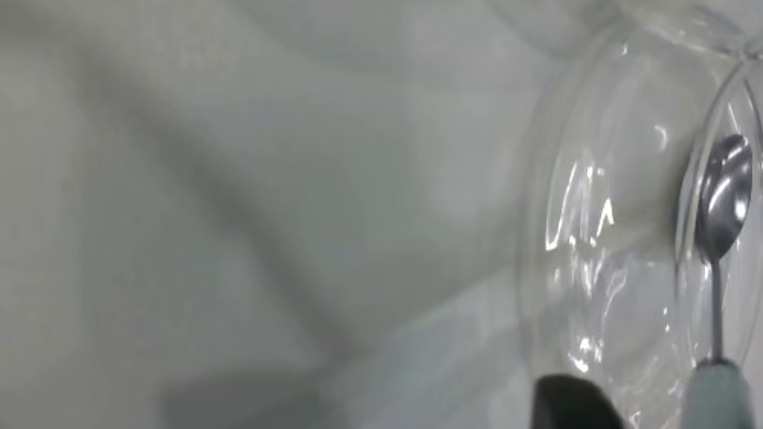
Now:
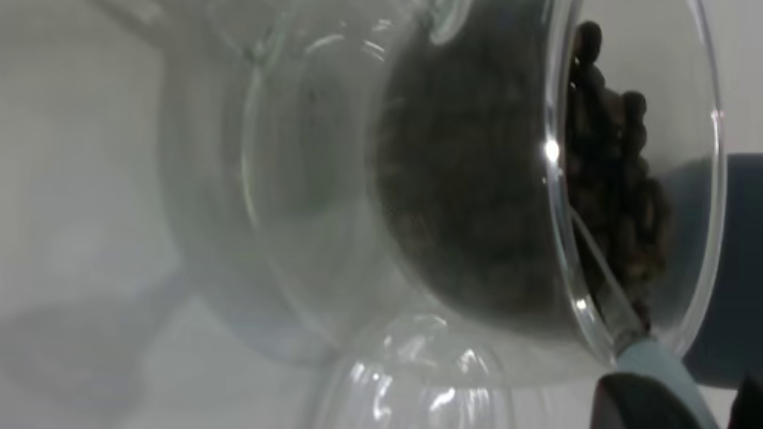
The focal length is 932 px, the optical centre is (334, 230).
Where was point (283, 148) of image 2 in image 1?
out of view
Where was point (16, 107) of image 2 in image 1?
out of view
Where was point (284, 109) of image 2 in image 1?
out of view
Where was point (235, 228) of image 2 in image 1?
out of view
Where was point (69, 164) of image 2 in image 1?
out of view
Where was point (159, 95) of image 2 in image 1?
out of view
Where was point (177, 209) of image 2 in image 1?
out of view
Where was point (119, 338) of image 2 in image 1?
out of view
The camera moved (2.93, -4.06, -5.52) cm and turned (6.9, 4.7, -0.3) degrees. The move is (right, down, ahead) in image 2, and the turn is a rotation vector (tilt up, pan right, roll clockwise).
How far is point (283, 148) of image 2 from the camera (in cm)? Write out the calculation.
Same point in image 1: out of view, so can't triangulate
Estimated depth ≈ 21.9 cm
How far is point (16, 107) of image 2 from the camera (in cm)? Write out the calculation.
Same point in image 1: out of view, so can't triangulate
Estimated depth ≈ 16.7 cm
